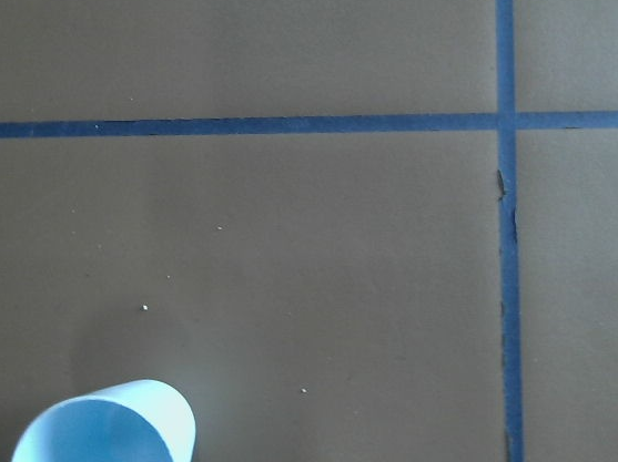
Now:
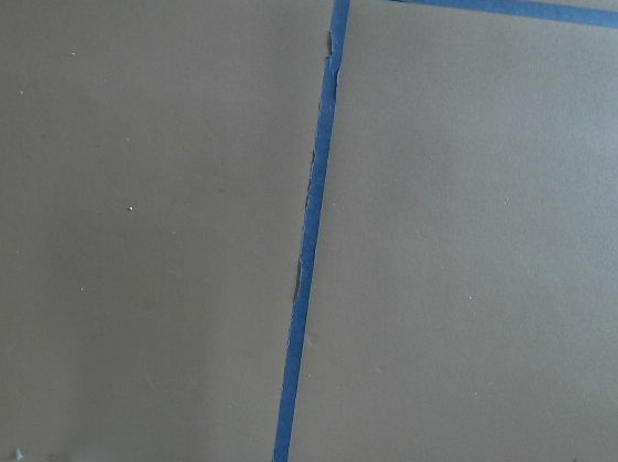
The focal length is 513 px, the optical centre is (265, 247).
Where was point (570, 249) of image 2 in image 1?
out of view
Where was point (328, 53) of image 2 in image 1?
[501, 194]
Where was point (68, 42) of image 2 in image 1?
[213, 217]
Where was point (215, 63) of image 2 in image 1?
[377, 220]
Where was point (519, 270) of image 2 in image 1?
out of view
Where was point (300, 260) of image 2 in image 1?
[504, 428]
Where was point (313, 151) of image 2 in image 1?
[500, 302]
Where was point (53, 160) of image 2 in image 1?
[210, 345]
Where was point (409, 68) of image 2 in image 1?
[595, 198]
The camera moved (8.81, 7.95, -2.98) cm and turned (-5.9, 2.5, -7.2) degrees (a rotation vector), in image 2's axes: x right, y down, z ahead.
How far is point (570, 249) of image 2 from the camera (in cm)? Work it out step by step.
Match in image 1: out of view, so can't triangulate
Depth ~ 33.2 cm
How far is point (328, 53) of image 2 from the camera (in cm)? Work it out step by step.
Match in image 1: (501, 194)
Lens distortion: small
Corrected for the turn = (501, 194) rotated by (5.9, -2.5, 7.2) degrees = (485, 170)
Disparity in x = 485 - 328 = 157 px
Pixels from centre = 485 - 265 = 220 px
Depth = (focal length * move right - pixels from centre * move ahead) / disparity = (513 * 8.81 - 220 * (-2.98)) / 157 = (4519.53 - (-655.6)) / 157 = 5175.13 / 157 = 33.0 cm
